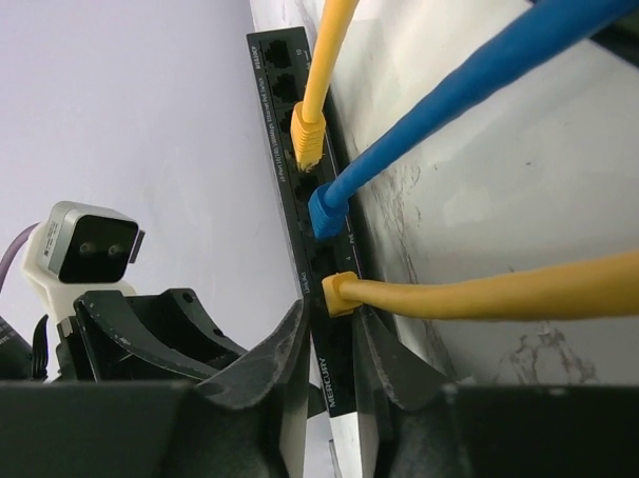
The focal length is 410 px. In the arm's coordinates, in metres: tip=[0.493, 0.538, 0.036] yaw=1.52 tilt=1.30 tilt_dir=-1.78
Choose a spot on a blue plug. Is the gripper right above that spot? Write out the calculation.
Blue plug: pixel (328, 216)
Where the gripper would land: (329, 311)
Gap right in the picture ≈ -0.012 m
Gap up in the picture ≈ 0.032 m
Picture right, in the arm's axes = (cos(yaw), sin(yaw)) = (cos(1.52), sin(1.52)) = (0.051, 0.999)
Picture up, in the arm's axes = (-sin(yaw), cos(yaw)) = (-0.999, 0.051)
Move = gap right * picture right + gap up * picture up = -0.012 * (0.051, 0.999) + 0.032 * (-0.999, 0.051) = (-0.033, -0.010) m
Goal = tip + move = (0.493, 0.538) + (-0.033, -0.010) = (0.460, 0.528) m
Length of the move = sqrt((-0.033)^2 + (-0.010)^2) = 0.034 m
Lined up (within 0.02 m)? 0.034 >= 0.02, so no
